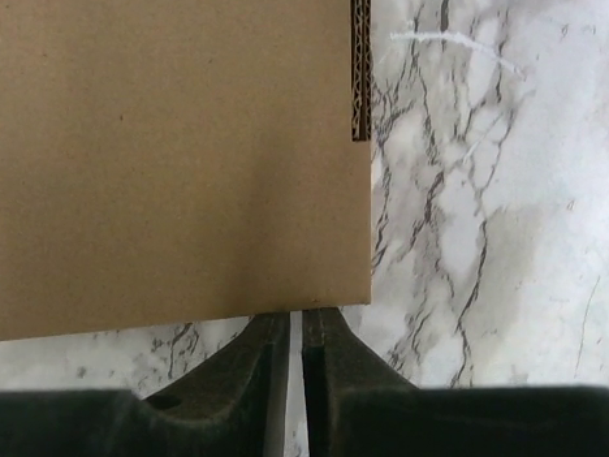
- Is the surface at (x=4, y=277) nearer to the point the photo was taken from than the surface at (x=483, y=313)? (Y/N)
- Y
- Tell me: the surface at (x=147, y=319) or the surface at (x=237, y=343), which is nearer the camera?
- The surface at (x=237, y=343)
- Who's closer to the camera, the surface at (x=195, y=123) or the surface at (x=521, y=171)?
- The surface at (x=195, y=123)
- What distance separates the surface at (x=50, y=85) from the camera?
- 110 millimetres
